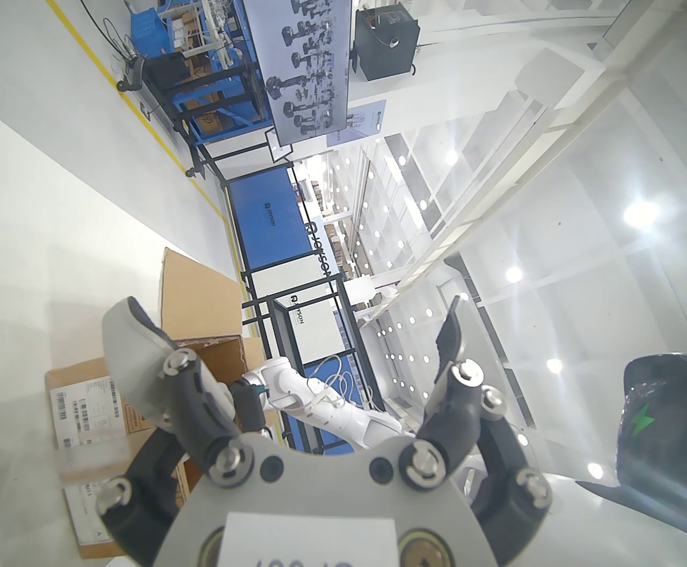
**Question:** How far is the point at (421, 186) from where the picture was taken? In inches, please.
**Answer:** Estimated at 196.2 inches.

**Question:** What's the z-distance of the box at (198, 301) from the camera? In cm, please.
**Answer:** Roughly 41.0 centimeters.

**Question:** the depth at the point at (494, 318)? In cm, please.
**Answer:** Around 471.0 centimeters.

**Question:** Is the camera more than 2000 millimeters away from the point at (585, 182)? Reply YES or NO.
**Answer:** YES

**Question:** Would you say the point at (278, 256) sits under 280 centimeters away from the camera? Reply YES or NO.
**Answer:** NO

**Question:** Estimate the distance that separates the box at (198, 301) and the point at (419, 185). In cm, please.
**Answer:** About 539.7 centimeters, straight-line.

